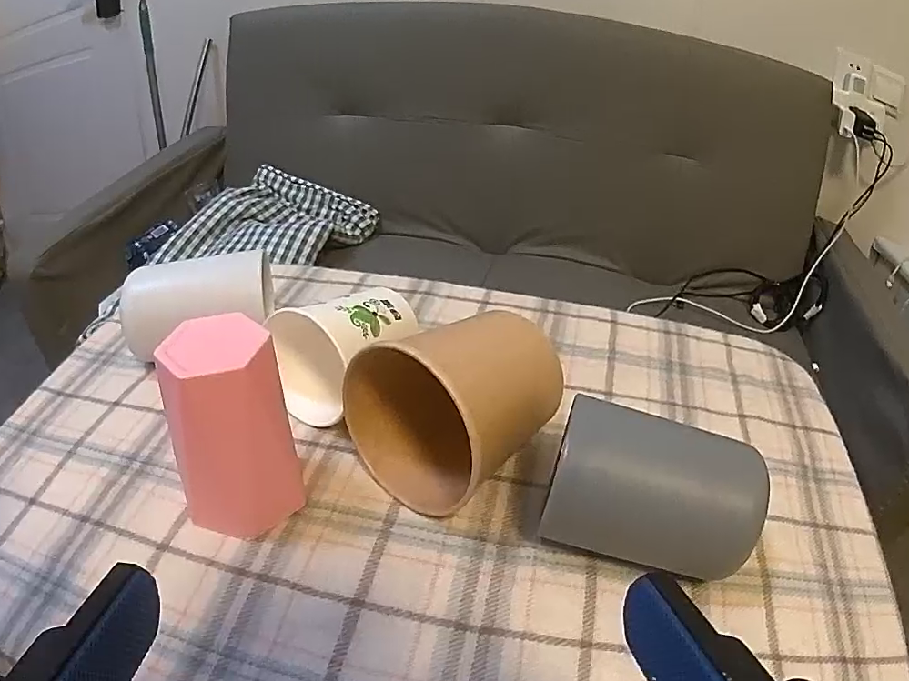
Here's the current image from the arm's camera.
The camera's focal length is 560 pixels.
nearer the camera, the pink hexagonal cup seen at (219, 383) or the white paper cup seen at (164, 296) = The pink hexagonal cup
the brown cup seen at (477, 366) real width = 7 centimetres
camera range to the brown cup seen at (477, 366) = 24 centimetres
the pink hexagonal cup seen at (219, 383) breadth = 5 centimetres
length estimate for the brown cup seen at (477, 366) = 11 centimetres
